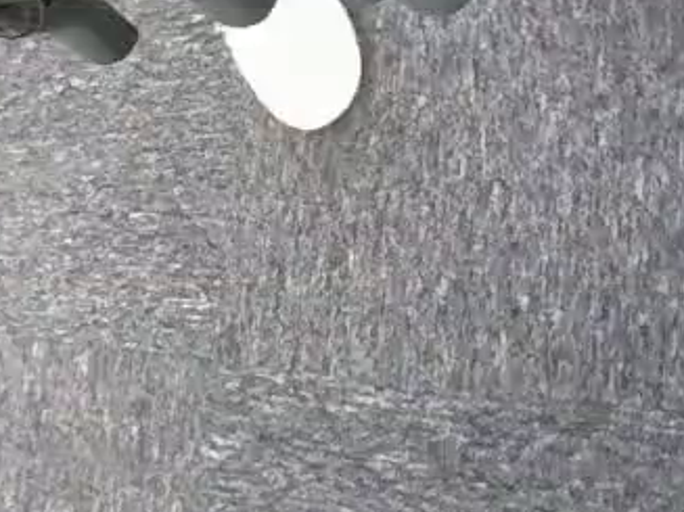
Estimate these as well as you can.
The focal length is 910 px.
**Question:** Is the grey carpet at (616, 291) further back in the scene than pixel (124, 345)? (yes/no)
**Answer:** No

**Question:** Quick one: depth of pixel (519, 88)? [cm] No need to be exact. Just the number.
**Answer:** 67

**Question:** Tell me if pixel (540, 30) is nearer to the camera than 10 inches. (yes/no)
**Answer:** No

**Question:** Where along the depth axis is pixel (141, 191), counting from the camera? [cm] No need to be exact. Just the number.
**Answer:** 87

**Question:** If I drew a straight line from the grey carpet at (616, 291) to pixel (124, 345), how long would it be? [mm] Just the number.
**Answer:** 450

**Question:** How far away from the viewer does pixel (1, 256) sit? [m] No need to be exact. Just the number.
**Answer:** 0.97

